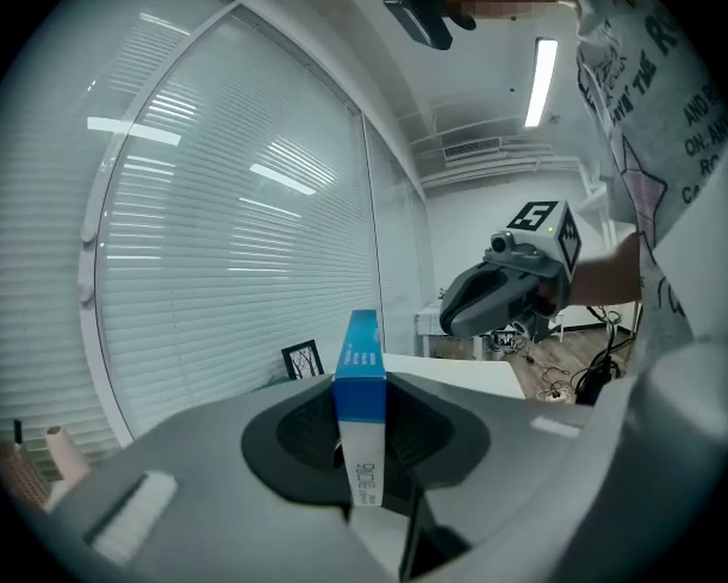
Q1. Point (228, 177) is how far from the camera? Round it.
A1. The range from the camera to point (228, 177) is 14 inches.

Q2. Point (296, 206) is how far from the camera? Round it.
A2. The range from the camera to point (296, 206) is 22 inches.

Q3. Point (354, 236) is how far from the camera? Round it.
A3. The range from the camera to point (354, 236) is 34 inches.

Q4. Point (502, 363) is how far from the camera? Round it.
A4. The range from the camera to point (502, 363) is 21 inches.

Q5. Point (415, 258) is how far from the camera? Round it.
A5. The range from the camera to point (415, 258) is 73 inches.

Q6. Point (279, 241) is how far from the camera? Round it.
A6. The range from the camera to point (279, 241) is 20 inches.

